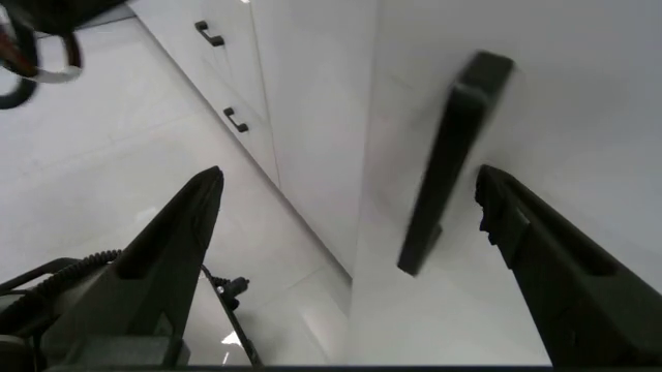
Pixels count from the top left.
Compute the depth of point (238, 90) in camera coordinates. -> around 72.0cm
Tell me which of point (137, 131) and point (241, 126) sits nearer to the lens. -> point (241, 126)
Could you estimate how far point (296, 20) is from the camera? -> around 39.5cm
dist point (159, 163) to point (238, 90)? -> around 43.7cm
